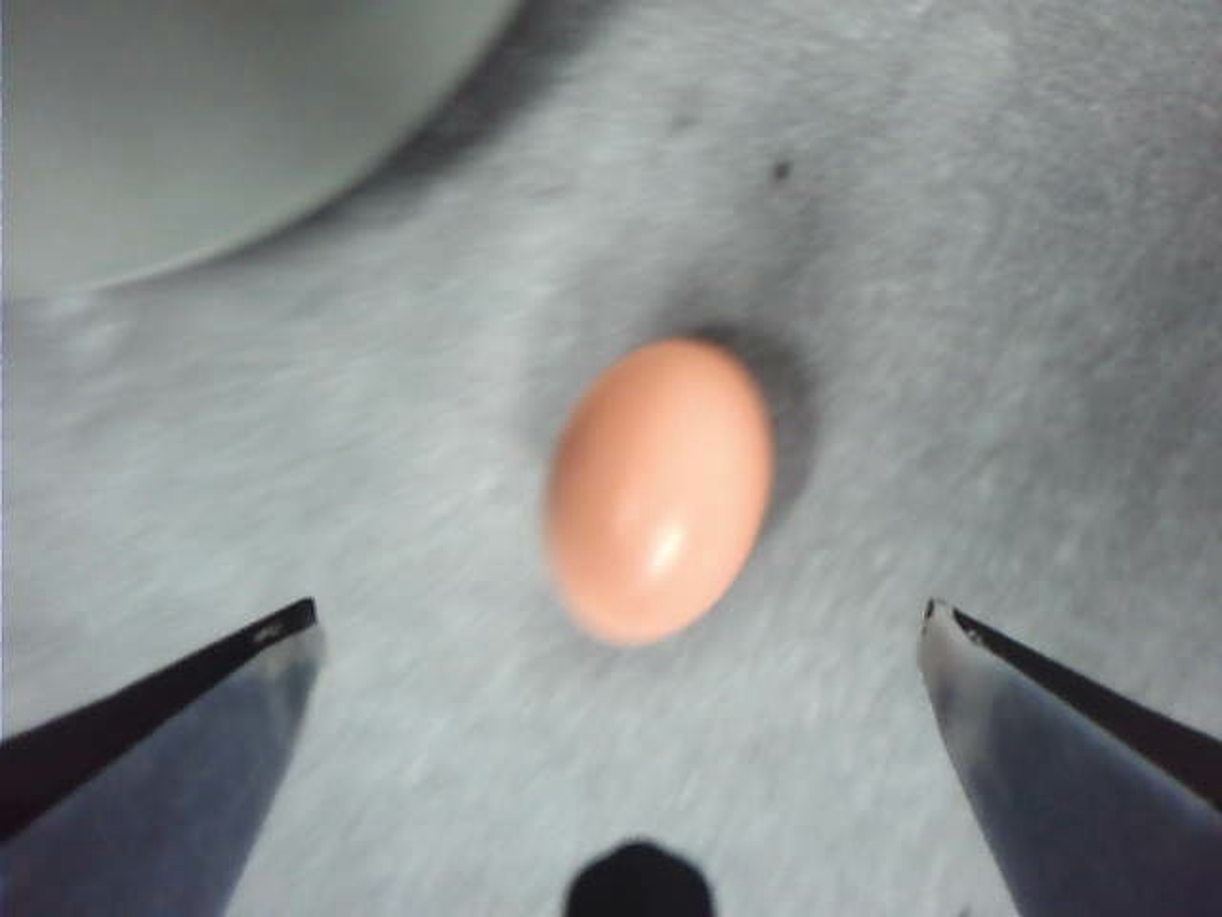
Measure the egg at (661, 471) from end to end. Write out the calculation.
Actual size ≈ 6.1 cm
Opposite edges: (633, 645), (683, 339)
Apparent size = √((683 - 633)² + (645 - 339)²) = 310 px
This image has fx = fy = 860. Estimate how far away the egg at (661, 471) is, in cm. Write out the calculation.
Distance from the camera = focal length × actual size / apparent size = 860 × 6.1 / 310 = 16.9 cm
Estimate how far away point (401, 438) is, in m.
0.20
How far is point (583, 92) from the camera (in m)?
0.19
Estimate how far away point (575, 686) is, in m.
0.20
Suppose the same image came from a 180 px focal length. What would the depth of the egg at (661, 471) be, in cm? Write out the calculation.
Distance from the camera = focal length × actual size / apparent size = 180 × 6.1 / 310 = 3.5 cm
